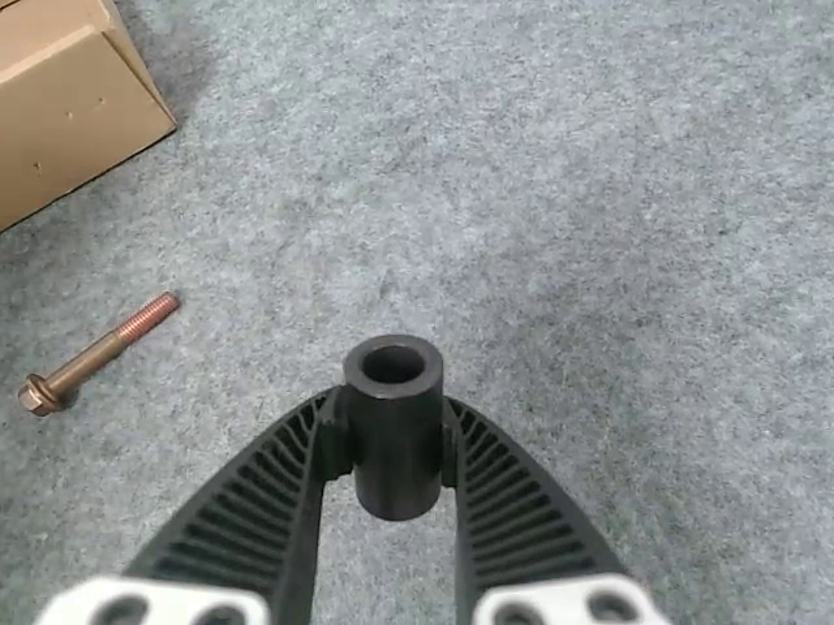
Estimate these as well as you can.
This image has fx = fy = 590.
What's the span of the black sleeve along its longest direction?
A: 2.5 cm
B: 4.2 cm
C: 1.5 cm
B
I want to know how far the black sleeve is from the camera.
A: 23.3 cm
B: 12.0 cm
B
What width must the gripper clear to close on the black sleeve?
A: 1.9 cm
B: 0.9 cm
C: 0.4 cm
A
